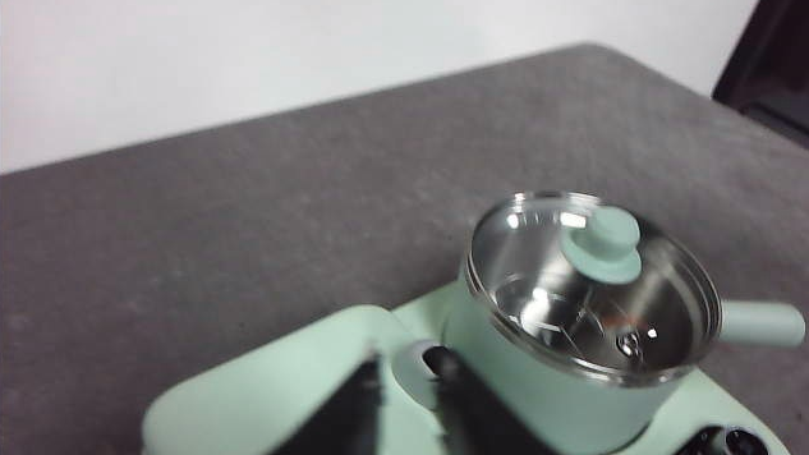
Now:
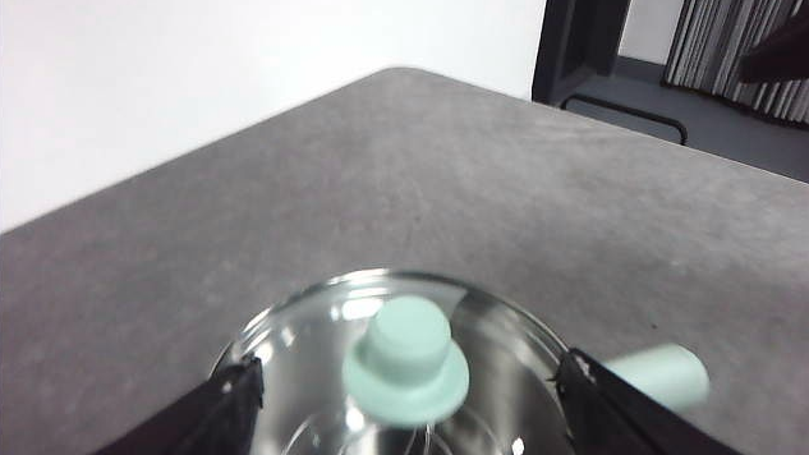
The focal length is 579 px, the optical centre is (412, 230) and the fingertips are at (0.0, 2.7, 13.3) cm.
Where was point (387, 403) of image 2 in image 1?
[588, 264]
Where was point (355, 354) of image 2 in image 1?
[570, 236]
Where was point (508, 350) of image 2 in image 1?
[659, 269]
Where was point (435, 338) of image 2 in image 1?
[631, 234]
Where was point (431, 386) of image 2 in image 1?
[617, 263]
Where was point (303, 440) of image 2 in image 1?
[507, 287]
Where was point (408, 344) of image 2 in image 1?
[612, 234]
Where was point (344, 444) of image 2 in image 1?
[527, 301]
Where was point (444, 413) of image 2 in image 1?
[619, 282]
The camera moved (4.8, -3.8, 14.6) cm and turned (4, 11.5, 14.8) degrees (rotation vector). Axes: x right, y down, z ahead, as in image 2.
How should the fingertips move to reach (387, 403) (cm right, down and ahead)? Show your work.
In image 1: (588, 264)
Lens distortion: small
Without the rotation = (588, 264) rotated by (-4, -11.5, -14.8) degrees = (476, 272)
Parallax in y = 272 - 403 = -131 px
Pixels from centre = 272 - 230 = 42 px
Depth = (focal length * move down - pixels from centre * move ahead) / parallax = (579 * (-3.8) - 42 * 14.6) / (-131) = (-2200.2 - 613.2) / (-131) = -2813.4 / (-131) = 21.5 cm
Right of the camera = (x - centre x) * depth / focal length = (387 - 412) * 21.5 / 579 = -0.9 cm
Down from the camera = (y - centre y) * depth / focal length = (403 - 230) * 21.5 / 579 = 6.4 cm
From the fingertips = (right, down, depth) - fingertips = (-0.9, 6.4, 21.5) - (0.0, 2.7, 13.3) = (-0.9, 3.7, 8.2) cm
Is that point where the fingertips would close? no
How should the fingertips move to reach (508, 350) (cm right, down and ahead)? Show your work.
In image 1: (659, 269)
Lens distortion: small
Without the rotation = (659, 269) rotated by (-4, -11.5, -14.8) degrees = (539, 259)
Parallax in y = 259 - 350 = -91 px
Pixels from centre = 259 - 230 = 29 px
Depth = (focal length * move down - pixels from centre * move ahead) / parallax = (579 * (-3.8) - 29 * 14.6) / (-91) = (-2200.2 - 423.4) / (-91) = -2623.6 / (-91) = 28.8 cm
Right of the camera = (x - centre x) * depth / focal length = (508 - 412) * 28.8 / 579 = 4.8 cm
Down from the camera = (y - centre y) * depth / focal length = (350 - 230) * 28.8 / 579 = 6.0 cm
From the fingertips = (right, down, depth) - fingertips = (4.8, 6.0, 28.8) - (0.0, 2.7, 13.3) = (4.8, 3.3, 15.5) cm
Is that point where the fingertips would close? no
